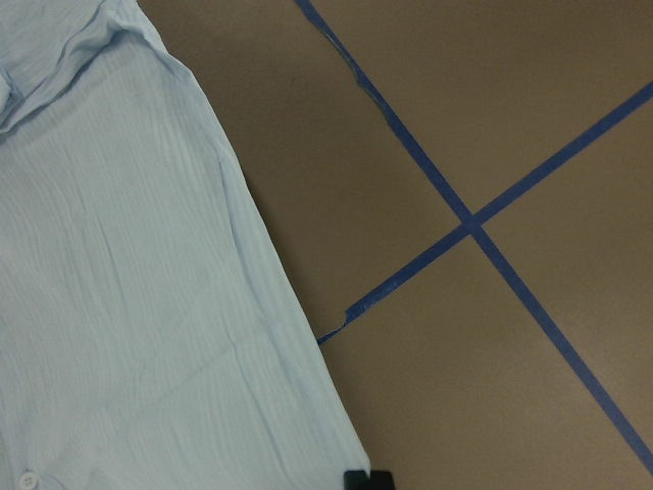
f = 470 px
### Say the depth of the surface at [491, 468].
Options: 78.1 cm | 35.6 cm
35.6 cm

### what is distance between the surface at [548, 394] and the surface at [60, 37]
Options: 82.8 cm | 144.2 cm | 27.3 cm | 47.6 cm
47.6 cm

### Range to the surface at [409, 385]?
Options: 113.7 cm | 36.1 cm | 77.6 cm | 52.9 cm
36.1 cm

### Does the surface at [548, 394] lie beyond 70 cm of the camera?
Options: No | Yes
No

